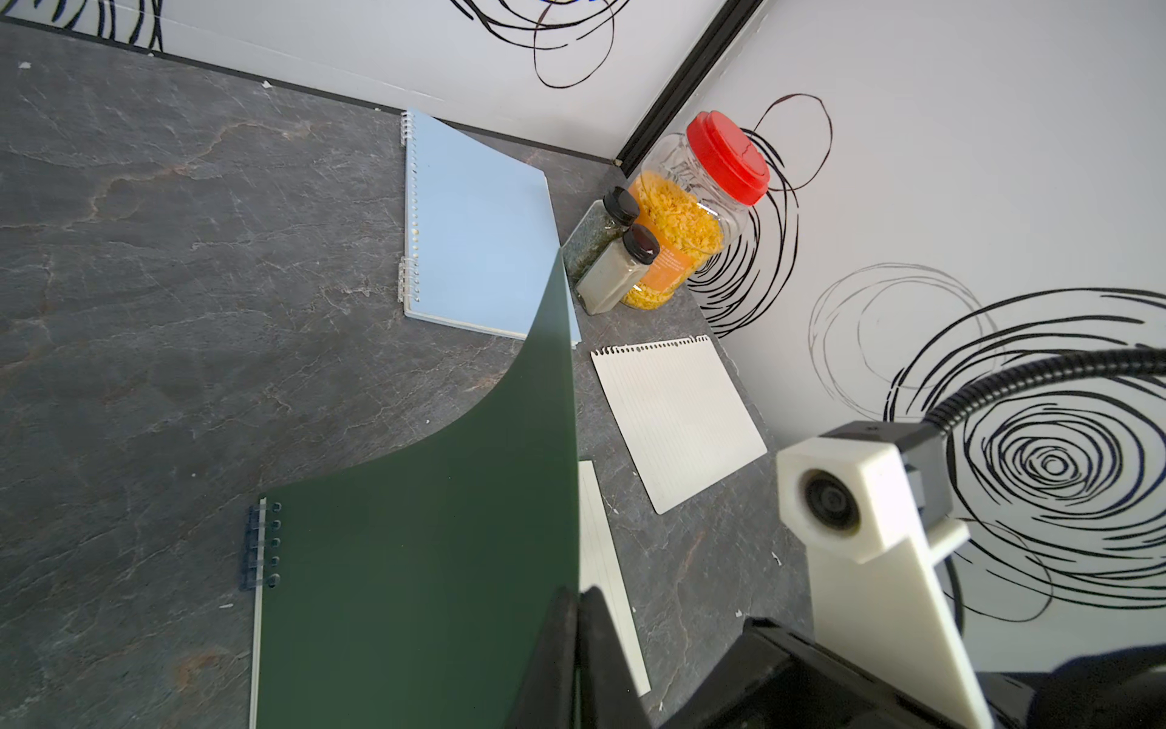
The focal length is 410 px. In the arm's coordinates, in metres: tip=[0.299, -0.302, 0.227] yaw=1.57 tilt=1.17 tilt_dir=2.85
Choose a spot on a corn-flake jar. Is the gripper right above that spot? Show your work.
Corn-flake jar: at (698, 186)
Where the gripper would land: (580, 599)
Offset right in the image: about 0.189 m
Offset up in the image: about 0.384 m
Image right, in the arm's axes = (cos(yaw), sin(yaw)) = (cos(1.57), sin(1.57)) = (0.001, 1.000)
Image up, in the arm's axes = (-sin(yaw), cos(yaw)) = (-1.000, 0.001)
Move = offset right * image right + offset up * image up = 0.189 * (0.001, 1.000) + 0.384 * (-1.000, 0.001) = (-0.384, 0.189) m
Target = tip + move = (0.299, -0.302) + (-0.384, 0.189) = (-0.085, -0.113) m
Length of the move = sqrt((-0.384)^2 + 0.189^2) = 0.428 m
Lined up (within 0.02 m)? 0.428 >= 0.02, so no
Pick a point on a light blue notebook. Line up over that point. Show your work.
Light blue notebook: at (480, 234)
Where the gripper would land: (580, 599)
Offset right in the image: about 0.012 m (as if seen from straight overhead; perspective puts the point's pixel left of the landing spot)
Offset up in the image: about 0.358 m
Image right, in the arm's axes = (cos(yaw), sin(yaw)) = (cos(1.57), sin(1.57)) = (0.001, 1.000)
Image up, in the arm's axes = (-sin(yaw), cos(yaw)) = (-1.000, 0.001)
Move = offset right * image right + offset up * image up = 0.012 * (0.001, 1.000) + 0.358 * (-1.000, 0.001) = (-0.358, 0.012) m
Target = tip + move = (0.299, -0.302) + (-0.358, 0.012) = (-0.059, -0.290) m
Length of the move = sqrt((-0.358)^2 + 0.012^2) = 0.358 m
Already lined up (within 0.02 m)? 0.358 >= 0.02, so no
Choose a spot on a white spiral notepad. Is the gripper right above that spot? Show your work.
White spiral notepad: at (682, 416)
Where the gripper would land: (580, 599)
Offset right in the image: about 0.299 m
Offset up in the image: about 0.232 m
Image right, in the arm's axes = (cos(yaw), sin(yaw)) = (cos(1.57), sin(1.57)) = (0.001, 1.000)
Image up, in the arm's axes = (-sin(yaw), cos(yaw)) = (-1.000, 0.001)
Move = offset right * image right + offset up * image up = 0.299 * (0.001, 1.000) + 0.232 * (-1.000, 0.001) = (-0.232, 0.299) m
Target = tip + move = (0.299, -0.302) + (-0.232, 0.299) = (0.067, -0.003) m
Length of the move = sqrt((-0.232)^2 + 0.299^2) = 0.378 m
Lined up (within 0.02 m)? 0.378 >= 0.02, so no
